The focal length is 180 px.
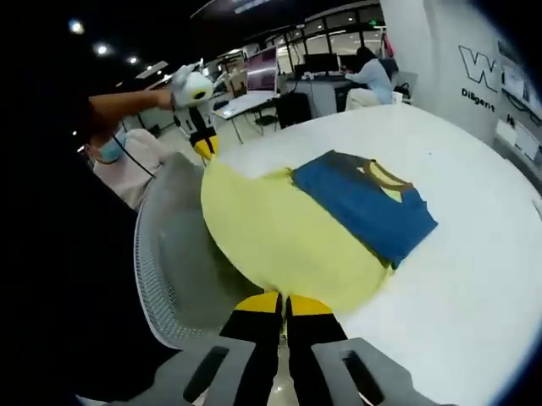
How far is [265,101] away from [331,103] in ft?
5.603

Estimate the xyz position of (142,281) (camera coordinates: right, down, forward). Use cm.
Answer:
(-13.9, 7.0, 13.0)

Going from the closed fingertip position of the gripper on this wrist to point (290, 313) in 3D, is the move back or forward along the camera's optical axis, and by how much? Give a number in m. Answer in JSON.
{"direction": "back", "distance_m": 0.041}

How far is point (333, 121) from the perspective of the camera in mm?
656

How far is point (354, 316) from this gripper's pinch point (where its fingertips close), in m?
0.142

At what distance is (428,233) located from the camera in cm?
24.1

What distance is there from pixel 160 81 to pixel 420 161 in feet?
23.764

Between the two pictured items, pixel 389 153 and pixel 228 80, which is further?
pixel 228 80

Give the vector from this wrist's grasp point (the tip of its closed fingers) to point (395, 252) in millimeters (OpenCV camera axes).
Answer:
(171, 10, 110)

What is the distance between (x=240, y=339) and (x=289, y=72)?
6.244 m

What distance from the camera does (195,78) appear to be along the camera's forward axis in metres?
0.231

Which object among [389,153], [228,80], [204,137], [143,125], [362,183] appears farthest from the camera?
[143,125]

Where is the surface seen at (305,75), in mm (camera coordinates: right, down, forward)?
(358, -2028, 2087)

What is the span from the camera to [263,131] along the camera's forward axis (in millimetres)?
2742

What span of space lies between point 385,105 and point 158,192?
1.126m

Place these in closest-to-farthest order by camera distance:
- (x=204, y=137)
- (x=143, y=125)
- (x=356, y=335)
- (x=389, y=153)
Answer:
(x=356, y=335) < (x=204, y=137) < (x=389, y=153) < (x=143, y=125)

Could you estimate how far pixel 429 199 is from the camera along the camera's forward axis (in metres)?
0.294

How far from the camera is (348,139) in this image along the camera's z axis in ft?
1.709

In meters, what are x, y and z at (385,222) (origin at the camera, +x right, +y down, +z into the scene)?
(0.187, 0.020, 0.282)

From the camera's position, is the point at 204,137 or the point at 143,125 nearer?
the point at 204,137

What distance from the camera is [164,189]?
29.0 cm

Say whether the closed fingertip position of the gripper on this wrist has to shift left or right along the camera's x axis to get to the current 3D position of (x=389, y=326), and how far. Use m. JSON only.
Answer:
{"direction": "right", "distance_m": 0.136}

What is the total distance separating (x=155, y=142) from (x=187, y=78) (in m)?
0.646

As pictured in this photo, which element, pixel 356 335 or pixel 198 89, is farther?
pixel 198 89

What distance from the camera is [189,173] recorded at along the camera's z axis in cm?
38.7

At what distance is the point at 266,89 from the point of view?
0.682 metres

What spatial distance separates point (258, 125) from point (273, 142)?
2.781 meters
